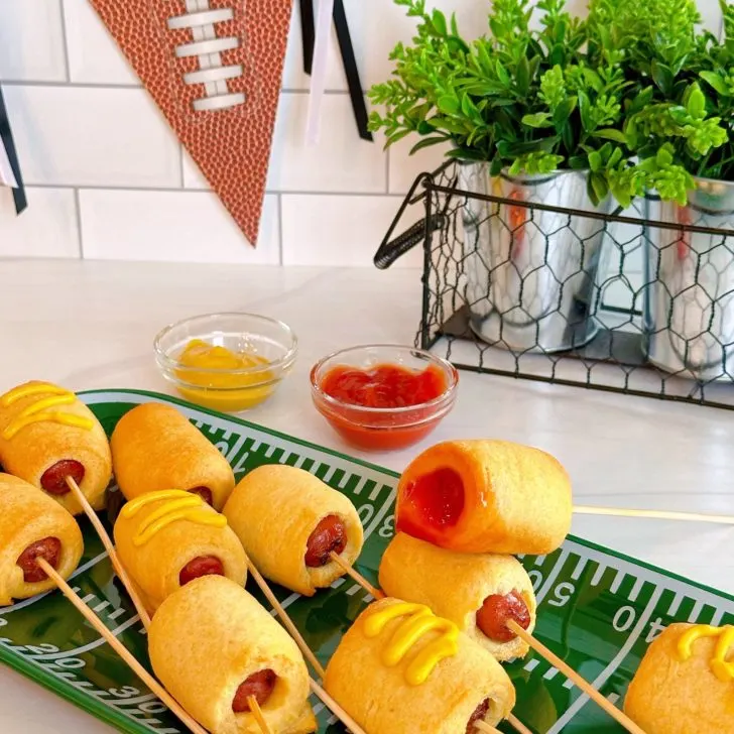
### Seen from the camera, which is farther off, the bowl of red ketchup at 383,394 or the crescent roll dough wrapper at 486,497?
The bowl of red ketchup.

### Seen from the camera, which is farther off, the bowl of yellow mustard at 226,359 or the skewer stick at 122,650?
The bowl of yellow mustard.

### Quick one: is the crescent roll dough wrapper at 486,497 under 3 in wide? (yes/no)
Yes.

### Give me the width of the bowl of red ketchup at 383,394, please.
Approx. 2.5 in.

